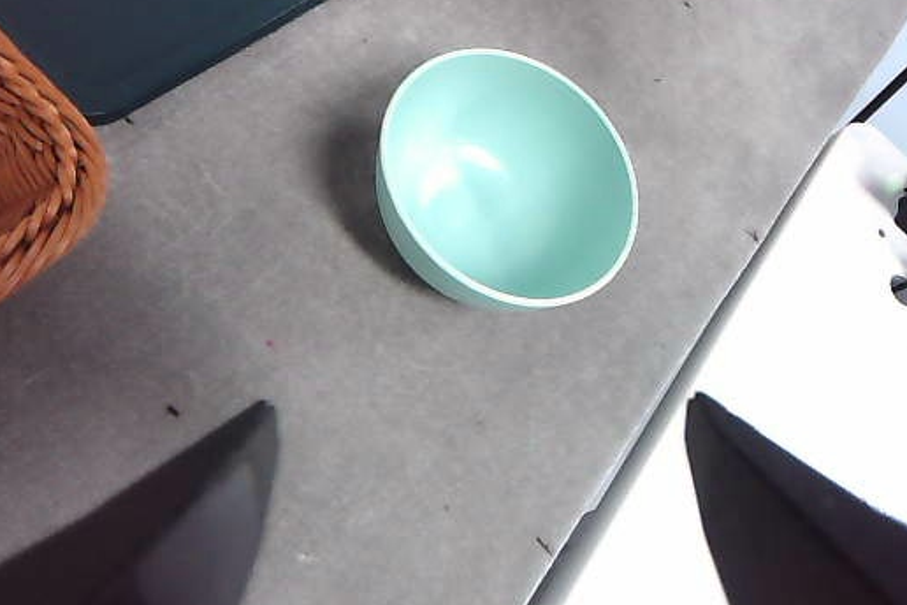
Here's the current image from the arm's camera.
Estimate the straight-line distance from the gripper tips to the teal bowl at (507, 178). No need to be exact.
0.28 m.
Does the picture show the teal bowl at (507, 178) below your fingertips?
No.
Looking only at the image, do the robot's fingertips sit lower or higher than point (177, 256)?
Lower.
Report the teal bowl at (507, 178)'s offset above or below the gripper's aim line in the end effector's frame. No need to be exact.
0.04 m down.
